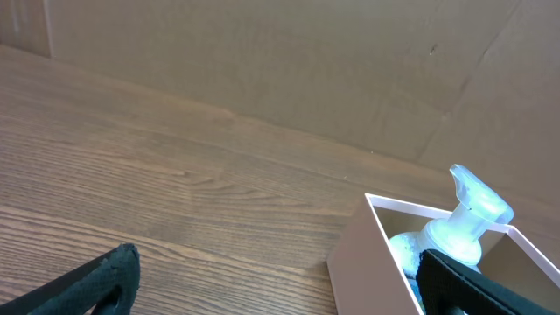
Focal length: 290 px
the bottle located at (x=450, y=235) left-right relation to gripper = right
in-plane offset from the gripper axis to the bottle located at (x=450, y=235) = right 0.126 m and down 0.072 m
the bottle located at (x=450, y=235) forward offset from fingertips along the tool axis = 0.093 m
